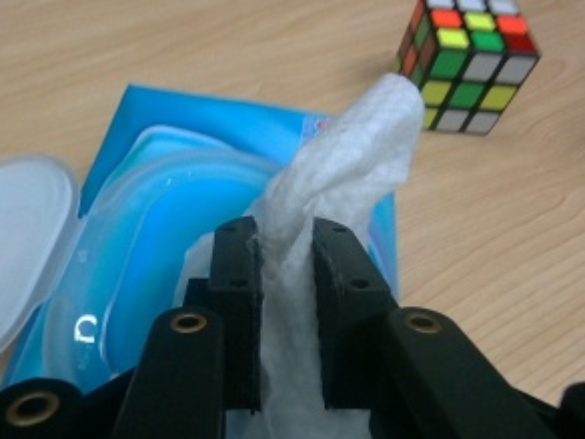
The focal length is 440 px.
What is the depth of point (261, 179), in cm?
14.9
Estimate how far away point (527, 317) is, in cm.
20.4
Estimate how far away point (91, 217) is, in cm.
13.6
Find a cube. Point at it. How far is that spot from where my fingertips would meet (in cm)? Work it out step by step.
Where the fingertips would meet: pixel (277, 269), depth ≈ 11.4 cm
Cube: pixel (469, 55), depth ≈ 22.7 cm
Ahead = object depth − fingertip depth = 22.7 − 11.4 = 11.3 cm
Right of the fingertips ≈ 11.1 cm
Down from the fingertips ≈ -10.5 cm
Distance = √(ahead² + right² + down²) = √(11.3² + 11.1² + (-10.5)²) = 19.0 cm
